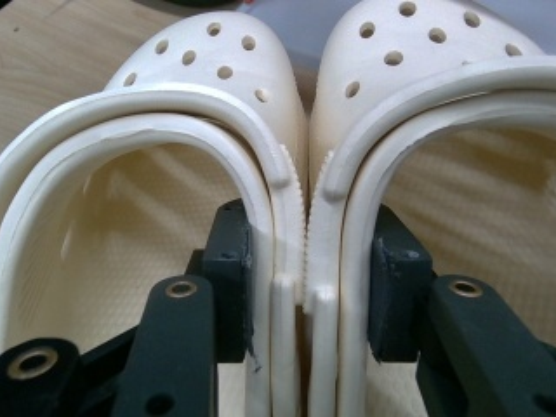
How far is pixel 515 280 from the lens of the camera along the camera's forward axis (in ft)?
0.48

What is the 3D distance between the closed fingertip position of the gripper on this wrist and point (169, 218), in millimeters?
90

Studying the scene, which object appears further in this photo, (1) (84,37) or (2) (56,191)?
(1) (84,37)

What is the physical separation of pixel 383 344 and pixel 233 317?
32mm

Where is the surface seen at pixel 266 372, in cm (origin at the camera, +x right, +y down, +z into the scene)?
(-0.3, 3.8, 8.8)

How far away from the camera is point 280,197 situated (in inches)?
3.48

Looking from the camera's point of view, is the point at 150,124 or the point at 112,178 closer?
the point at 150,124

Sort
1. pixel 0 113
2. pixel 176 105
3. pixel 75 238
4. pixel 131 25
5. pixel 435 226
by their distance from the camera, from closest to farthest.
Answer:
pixel 176 105 < pixel 75 238 < pixel 435 226 < pixel 0 113 < pixel 131 25

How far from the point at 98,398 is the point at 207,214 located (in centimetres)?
12.1

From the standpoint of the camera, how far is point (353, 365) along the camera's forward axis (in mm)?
86

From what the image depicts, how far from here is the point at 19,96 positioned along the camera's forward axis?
0.991 ft

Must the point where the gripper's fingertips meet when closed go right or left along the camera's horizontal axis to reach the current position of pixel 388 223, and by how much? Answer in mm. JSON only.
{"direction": "right", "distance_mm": 20}

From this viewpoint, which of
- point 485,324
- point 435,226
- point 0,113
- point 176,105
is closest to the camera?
point 485,324

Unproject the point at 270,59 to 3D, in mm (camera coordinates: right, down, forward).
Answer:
(-3, -62, 156)

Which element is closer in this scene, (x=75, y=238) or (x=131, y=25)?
(x=75, y=238)

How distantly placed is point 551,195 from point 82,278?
19.5cm

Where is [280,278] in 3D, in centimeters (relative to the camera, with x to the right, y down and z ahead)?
(0.1, 1.6, 8.7)

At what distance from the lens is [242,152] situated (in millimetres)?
90

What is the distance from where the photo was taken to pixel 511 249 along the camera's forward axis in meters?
0.16

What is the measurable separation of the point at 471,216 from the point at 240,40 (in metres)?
0.12

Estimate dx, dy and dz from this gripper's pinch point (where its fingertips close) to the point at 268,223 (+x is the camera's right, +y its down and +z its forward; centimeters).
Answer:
(-0.9, -0.3, -2.4)

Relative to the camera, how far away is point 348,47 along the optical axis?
0.14 meters

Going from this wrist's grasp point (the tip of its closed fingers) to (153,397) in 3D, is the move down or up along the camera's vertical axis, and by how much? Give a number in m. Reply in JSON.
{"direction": "down", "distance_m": 0.018}

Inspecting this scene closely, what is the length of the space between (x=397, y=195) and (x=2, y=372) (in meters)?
0.16

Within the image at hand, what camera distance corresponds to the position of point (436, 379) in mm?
68

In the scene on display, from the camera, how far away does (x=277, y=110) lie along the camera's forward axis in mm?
139

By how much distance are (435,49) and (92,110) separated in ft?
0.33
